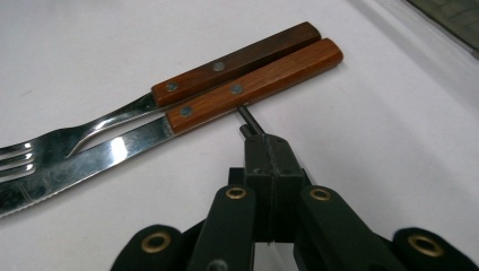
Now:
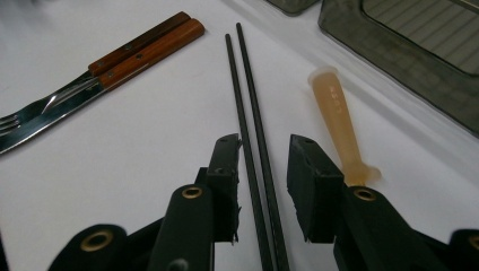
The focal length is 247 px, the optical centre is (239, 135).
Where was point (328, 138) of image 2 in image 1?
out of view
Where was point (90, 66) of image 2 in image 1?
[156, 87]
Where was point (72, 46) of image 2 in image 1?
[131, 43]
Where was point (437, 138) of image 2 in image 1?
out of view
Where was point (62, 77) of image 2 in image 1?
[110, 91]
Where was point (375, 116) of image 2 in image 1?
out of view
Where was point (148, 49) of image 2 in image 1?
[252, 78]
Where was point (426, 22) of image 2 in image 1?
out of view
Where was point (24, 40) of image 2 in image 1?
[68, 19]
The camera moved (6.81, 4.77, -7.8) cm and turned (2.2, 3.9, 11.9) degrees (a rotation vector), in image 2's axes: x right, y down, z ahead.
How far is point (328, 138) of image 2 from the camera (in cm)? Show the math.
Same point in image 1: out of view, so can't triangulate
Depth ~ 16.0 cm
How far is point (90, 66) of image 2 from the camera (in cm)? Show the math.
Same point in image 1: (156, 87)
Lens distortion: small
With the camera's turn undone = (156, 87) rotated by (-2.2, -3.9, -11.9) degrees = (130, 116)
Parallax in y = 116 - 66 = 50 px
Pixels from centre = 116 - 135 = -19 px
Depth = (focal length * move down - pixels from centre * move ahead) / parallax = (247 * 4.77 - (-19) * (-7.8)) / 50 = (1178.19 - 148.2) / 50 = 1029.99 / 50 = 20.6 cm
